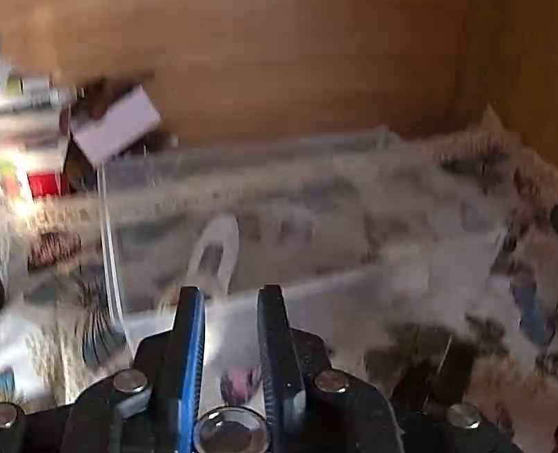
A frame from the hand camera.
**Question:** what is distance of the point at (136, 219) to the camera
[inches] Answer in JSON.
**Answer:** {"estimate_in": 13.4}

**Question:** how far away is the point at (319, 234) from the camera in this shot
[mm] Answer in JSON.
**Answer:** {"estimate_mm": 368}

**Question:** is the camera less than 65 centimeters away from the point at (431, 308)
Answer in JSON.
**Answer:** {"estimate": true}

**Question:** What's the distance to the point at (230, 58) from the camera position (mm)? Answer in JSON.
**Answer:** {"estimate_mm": 409}

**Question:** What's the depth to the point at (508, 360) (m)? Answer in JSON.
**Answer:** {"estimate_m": 0.269}

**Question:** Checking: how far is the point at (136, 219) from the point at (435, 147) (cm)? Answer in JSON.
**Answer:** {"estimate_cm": 35.9}

